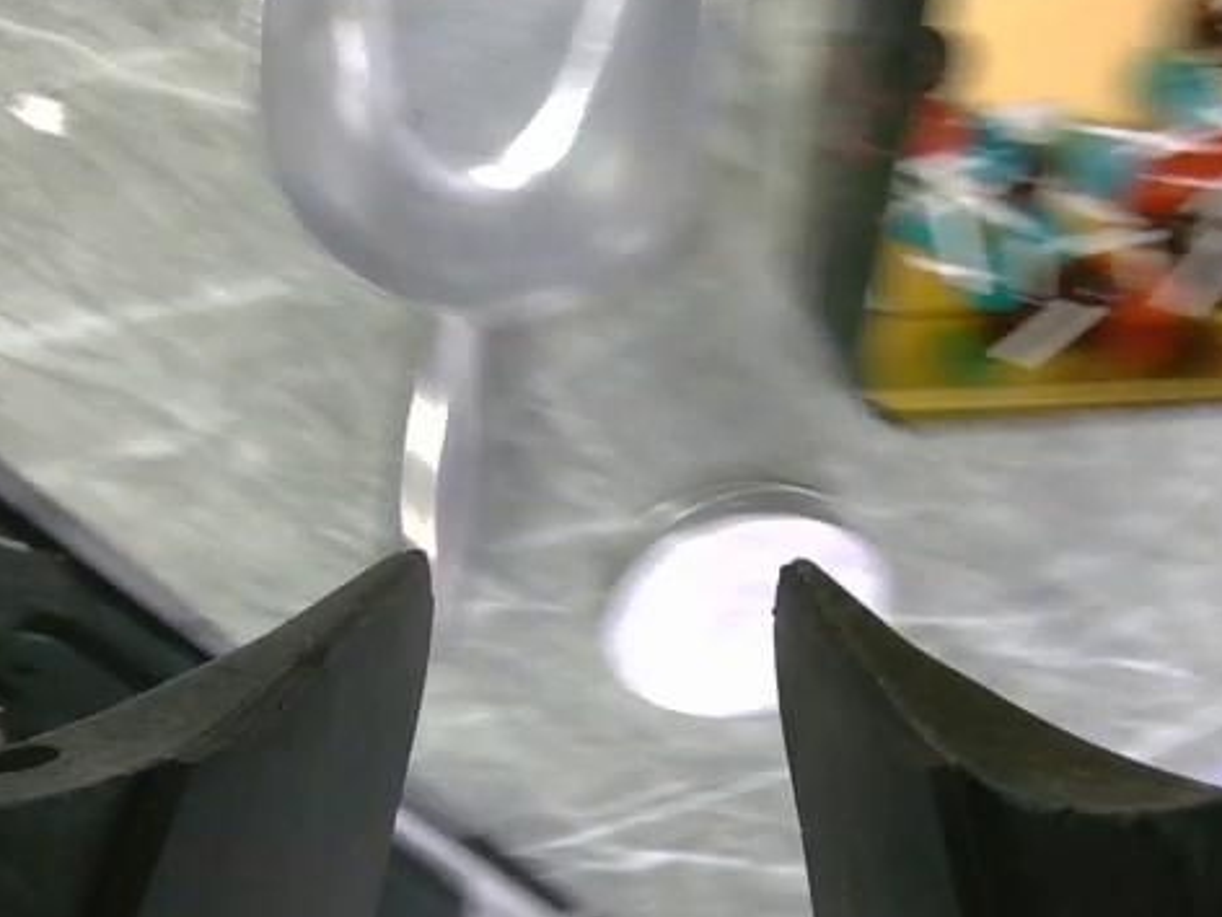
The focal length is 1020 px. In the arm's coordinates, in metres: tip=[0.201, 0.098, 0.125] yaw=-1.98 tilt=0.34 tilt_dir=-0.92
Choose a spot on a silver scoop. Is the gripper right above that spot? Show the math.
Silver scoop: pixel (485, 71)
Where the gripper would land: (536, 278)
Gap right in the image ≈ -0.008 m
Gap up in the image ≈ 0.049 m
Image right, in the arm's axes = (cos(yaw), sin(yaw)) = (cos(-1.98), sin(-1.98)) = (-0.398, -0.917)
Image up, in the arm's axes = (-sin(yaw), cos(yaw)) = (0.917, -0.398)
Move = gap right * image right + gap up * image up = -0.008 * (-0.398, -0.917) + 0.049 * (0.917, -0.398) = (0.048, -0.012) m
Goal = tip + move = (0.201, 0.098) + (0.048, -0.012) = (0.249, 0.086) m
Length of the move = sqrt(0.048^2 + (-0.012)^2) = 0.049 m
Lined up (within 0.02 m)? 0.049 >= 0.02, so no
